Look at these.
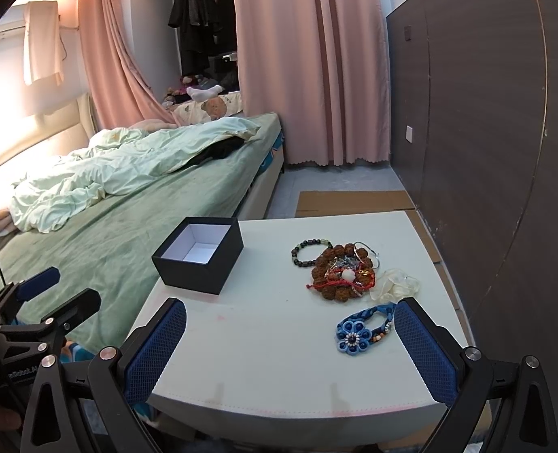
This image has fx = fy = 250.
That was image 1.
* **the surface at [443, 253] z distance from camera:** 88.7 cm
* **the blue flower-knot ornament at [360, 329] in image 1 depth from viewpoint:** 24.6 cm
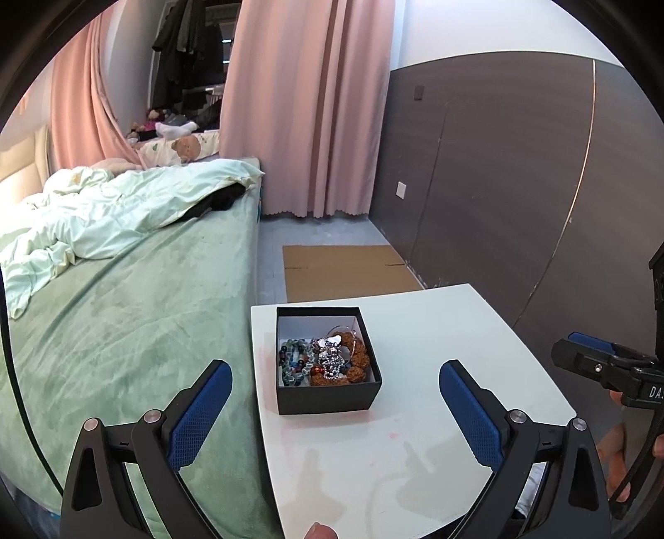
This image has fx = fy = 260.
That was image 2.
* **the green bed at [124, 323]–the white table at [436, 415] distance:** 47.2 cm
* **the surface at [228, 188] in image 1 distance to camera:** 74.3 cm
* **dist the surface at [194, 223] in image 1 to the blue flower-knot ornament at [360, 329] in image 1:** 32.3 cm
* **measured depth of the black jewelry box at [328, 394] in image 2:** 23.3 cm
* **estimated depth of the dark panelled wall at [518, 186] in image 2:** 63.1 cm
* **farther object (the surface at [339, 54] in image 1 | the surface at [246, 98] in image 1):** the surface at [246, 98] in image 1
